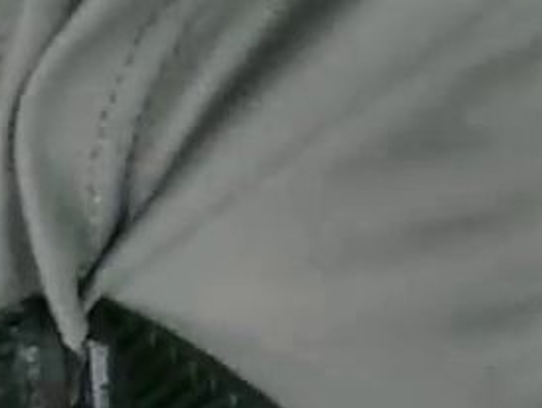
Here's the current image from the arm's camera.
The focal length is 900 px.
Camera-wise, the spot at pixel (345, 351) or the spot at pixel (167, 381), which is closer?
Answer:
the spot at pixel (167, 381)
What's the range from the camera to the spot at pixel (440, 307)? No need to be exact.
Answer:
13 cm
Measure how far the spot at pixel (167, 381) and the spot at pixel (44, 161) are from each other. No need to be exact.
Answer:
3 cm
I want to know how far the spot at pixel (161, 177) is from the camera. No need to be exact.
Answer:
11 cm
Check whether the distance from the camera to the spot at pixel (44, 161) is below 7.4 cm. Write 1 for yes and 0 for no.
Answer:
0
